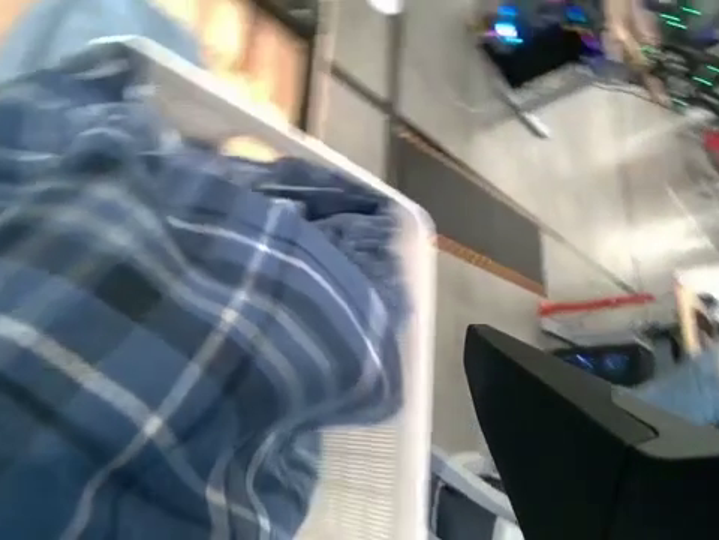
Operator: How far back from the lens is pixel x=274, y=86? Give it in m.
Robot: 0.65 m
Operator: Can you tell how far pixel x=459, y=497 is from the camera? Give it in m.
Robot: 1.14 m
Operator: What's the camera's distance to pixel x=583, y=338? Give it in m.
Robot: 2.84 m
